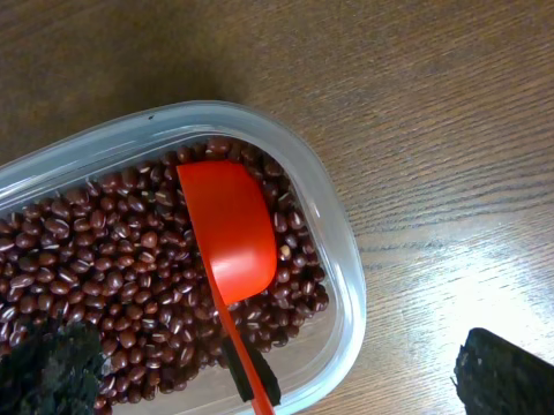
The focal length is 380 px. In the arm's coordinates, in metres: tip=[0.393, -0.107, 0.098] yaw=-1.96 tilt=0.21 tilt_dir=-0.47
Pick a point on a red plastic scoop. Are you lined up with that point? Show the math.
Red plastic scoop: pixel (227, 211)
Spot straight below the gripper: (283, 262)
Error right in the image ~ -0.020 m
Error up in the image ~ 0.023 m
Image right, in the arm's axes = (cos(yaw), sin(yaw)) = (cos(-1.96), sin(-1.96)) = (-0.379, -0.925)
Image up, in the arm's axes = (-sin(yaw), cos(yaw)) = (0.925, -0.379)
Move = error right * image right + error up * image up = -0.020 * (-0.379, -0.925) + 0.023 * (0.925, -0.379) = (0.029, 0.010) m
New position = tip + move = (0.393, -0.107) + (0.029, 0.010) = (0.422, -0.097) m
Distance to move = sqrt(0.029**2 + 0.010**2) = 0.031 m
Lined up (within 0.02 m)? 0.031 >= 0.02, so no
